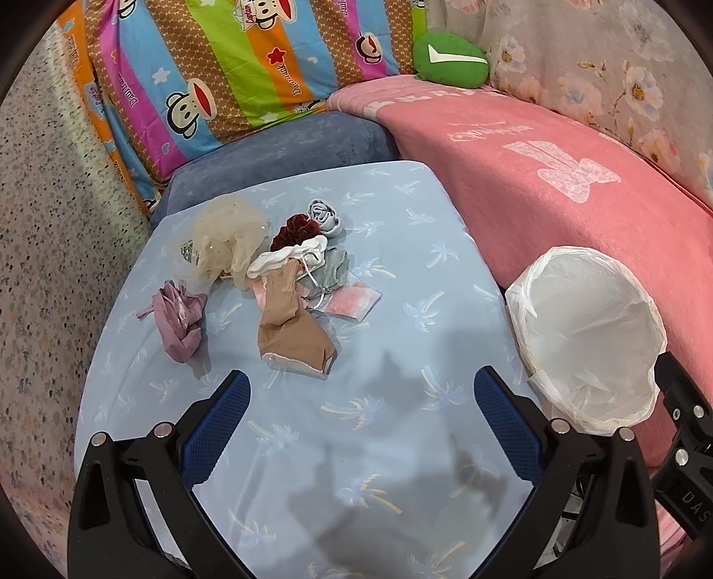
### How far away does the dark red scrunchie located at (x=294, y=231) sit from the point where this was shot? Answer in a sentence.
I'd say 356 millimeters.

### Checking: how far is the tan stocking located at (x=289, y=330) from my camera right now? Answer in a sentence.
Its depth is about 260 millimeters.

### Please determine how far apart the grey rosette located at (x=325, y=218) and the light blue table cloth located at (x=391, y=445) are. Tell me briefly.
Approximately 284 millimeters.

### i need the depth for the pink packet located at (x=352, y=302)
Tell me briefly.
Estimated at 296 millimeters.

### Give me the direct distance from the tan stocking located at (x=289, y=330) to the mauve crumpled wrap located at (x=178, y=316). Tell me briefly.
151 millimeters

